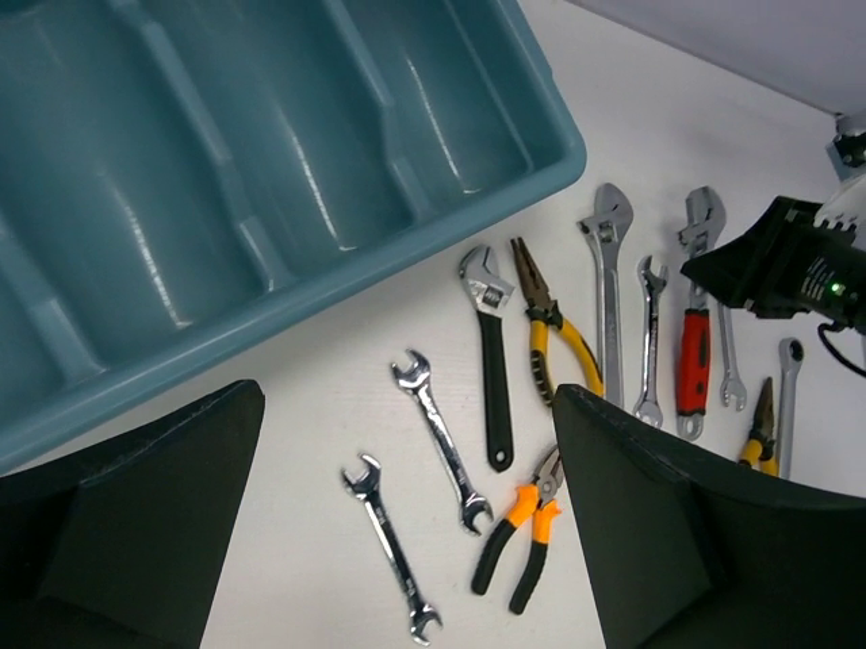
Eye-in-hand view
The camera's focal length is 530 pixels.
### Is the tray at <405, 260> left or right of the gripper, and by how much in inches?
0.4 inches left

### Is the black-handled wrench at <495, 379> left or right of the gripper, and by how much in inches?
2.4 inches right

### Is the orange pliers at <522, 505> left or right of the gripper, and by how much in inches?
3.2 inches right

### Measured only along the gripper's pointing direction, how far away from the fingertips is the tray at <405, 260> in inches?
6.4 inches

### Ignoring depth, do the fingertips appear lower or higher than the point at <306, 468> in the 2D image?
higher

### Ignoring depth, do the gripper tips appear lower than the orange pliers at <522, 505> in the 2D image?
no

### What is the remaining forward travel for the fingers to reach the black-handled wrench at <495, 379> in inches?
6.7 inches

